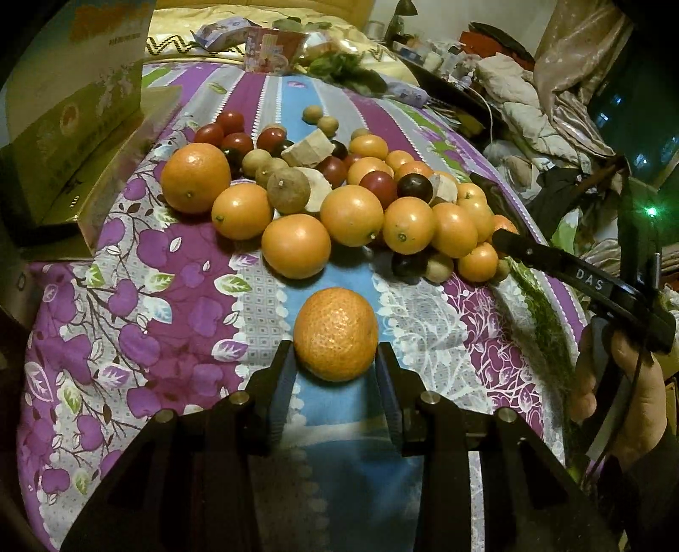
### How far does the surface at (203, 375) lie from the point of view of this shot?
10 centimetres

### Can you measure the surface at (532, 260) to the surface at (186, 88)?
46 centimetres

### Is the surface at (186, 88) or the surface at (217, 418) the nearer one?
the surface at (217, 418)

